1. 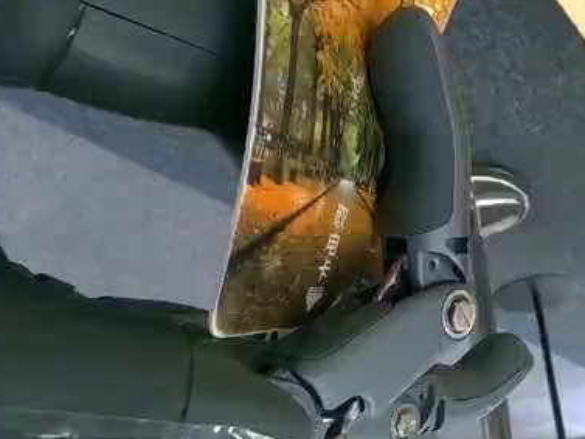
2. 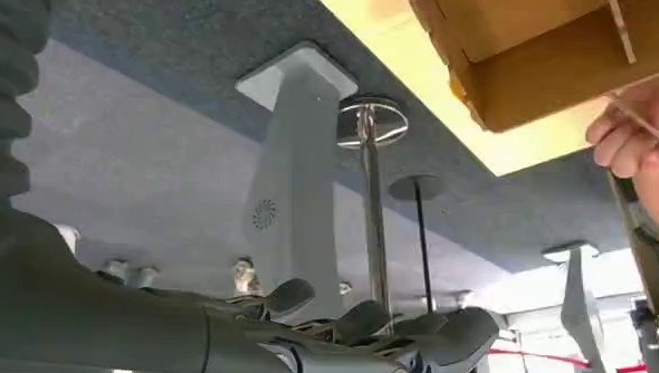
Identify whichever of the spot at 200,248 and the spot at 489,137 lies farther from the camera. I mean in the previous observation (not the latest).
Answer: the spot at 200,248
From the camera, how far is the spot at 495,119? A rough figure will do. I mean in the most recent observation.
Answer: ~0.3 metres
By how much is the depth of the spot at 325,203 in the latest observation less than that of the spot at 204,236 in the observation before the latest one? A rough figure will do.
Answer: 0.3 metres
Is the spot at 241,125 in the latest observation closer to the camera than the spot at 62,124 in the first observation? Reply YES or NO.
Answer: NO
